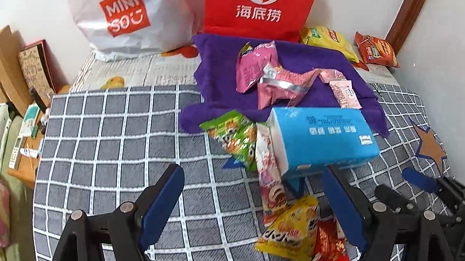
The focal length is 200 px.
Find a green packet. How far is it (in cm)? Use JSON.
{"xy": [233, 130], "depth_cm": 23.2}
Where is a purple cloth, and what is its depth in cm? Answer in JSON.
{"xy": [214, 75], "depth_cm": 31.4}
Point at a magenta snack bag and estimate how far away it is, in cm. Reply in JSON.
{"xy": [251, 61], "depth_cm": 31.9}
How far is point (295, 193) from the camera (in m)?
0.241
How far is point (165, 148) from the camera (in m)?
0.243
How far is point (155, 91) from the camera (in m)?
0.291
